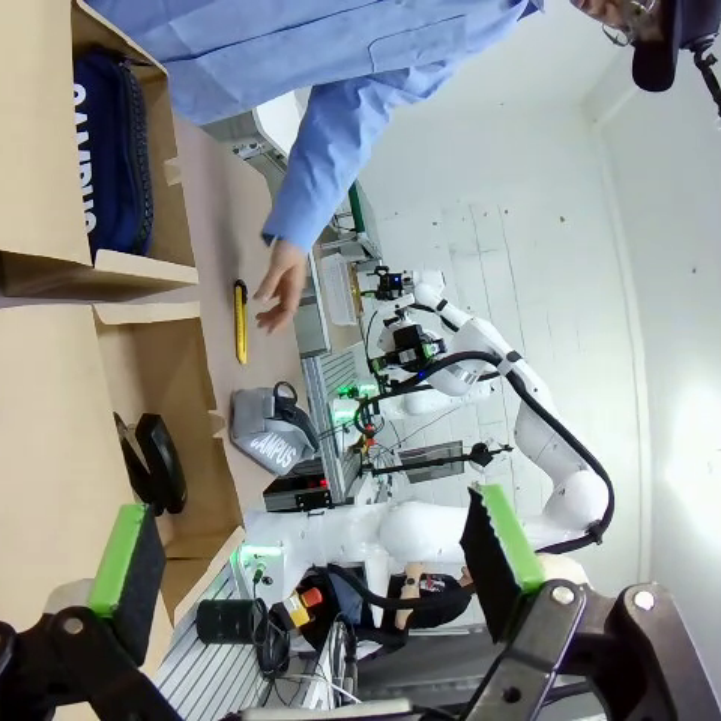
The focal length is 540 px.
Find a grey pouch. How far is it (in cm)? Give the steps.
Position in the image: (272, 428)
Edge pixels: (237, 444), (302, 411)
Size in pixels = √((302 − 237)² + (444 − 411)²) = 73 px
Physical size ≈ 10.7 cm
Distance = focal length × physical size ÷ size in pixels = 540 × 10.7 ÷ 73 = 79.2 cm
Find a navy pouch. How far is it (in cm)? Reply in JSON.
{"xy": [108, 98], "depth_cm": 46.1}
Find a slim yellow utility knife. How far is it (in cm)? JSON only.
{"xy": [238, 286], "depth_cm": 87.7}
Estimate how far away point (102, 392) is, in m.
0.35
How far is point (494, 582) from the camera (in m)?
0.11
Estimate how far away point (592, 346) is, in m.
3.19
